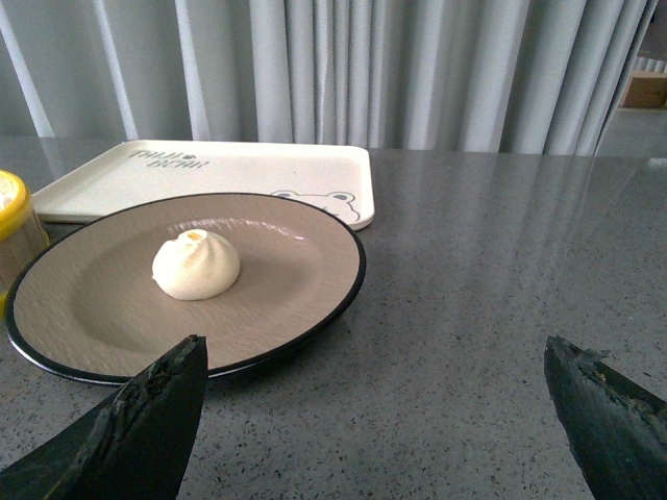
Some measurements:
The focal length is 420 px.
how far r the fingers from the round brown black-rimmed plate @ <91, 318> The round brown black-rimmed plate @ <91, 318> is 22.2 centimeters away.
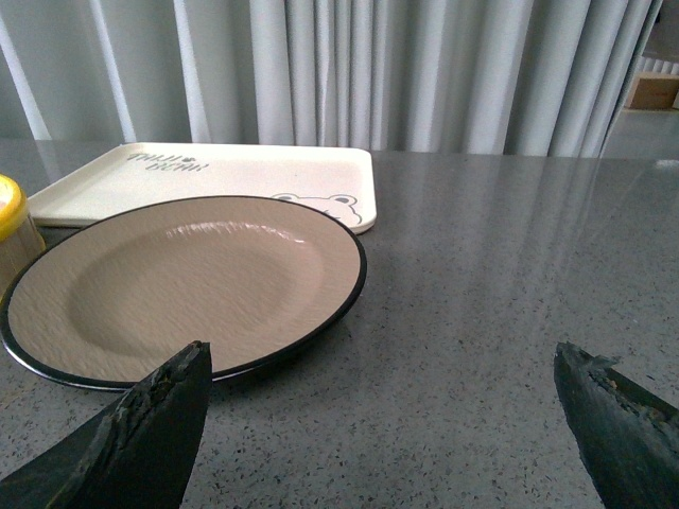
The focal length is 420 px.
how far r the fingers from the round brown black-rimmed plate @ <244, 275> The round brown black-rimmed plate @ <244, 275> is 24.0 centimeters away.
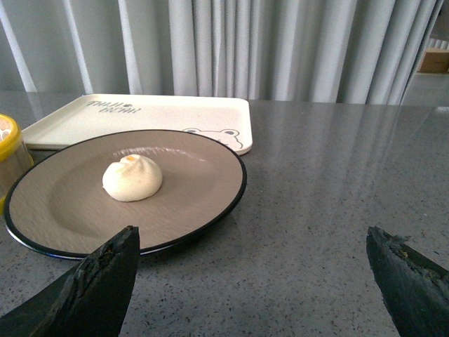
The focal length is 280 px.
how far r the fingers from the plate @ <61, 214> The plate @ <61, 214> is 22.1 centimeters away.
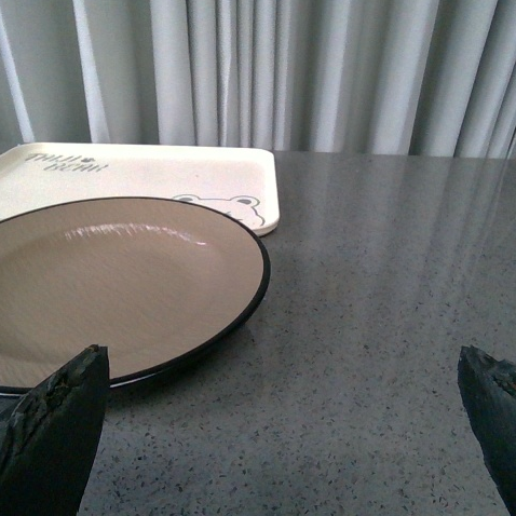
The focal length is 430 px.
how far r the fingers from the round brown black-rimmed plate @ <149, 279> The round brown black-rimmed plate @ <149, 279> is 23.6 centimeters away.
